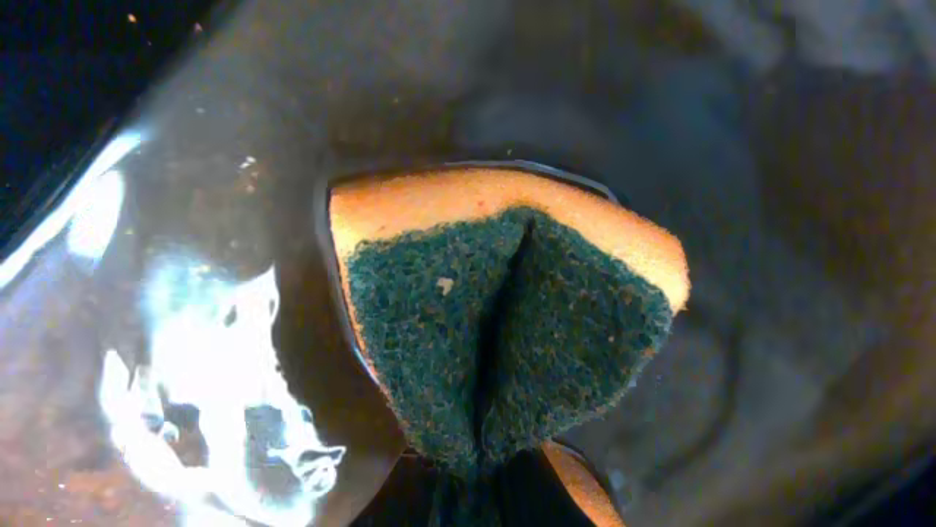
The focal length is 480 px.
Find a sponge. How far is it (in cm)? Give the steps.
Position in the image: (515, 283)
Endpoints: (450, 170), (586, 420)
Apparent size = √((586 - 450)² + (420 - 170)²) = 285 px
Real size ≈ 4.4 cm
Distance = focal length · real size / apparent size = 480 · 4.4 / 285 = 7.4 cm
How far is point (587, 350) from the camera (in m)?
0.067
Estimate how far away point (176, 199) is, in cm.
7.8
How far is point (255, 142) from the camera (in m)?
0.078
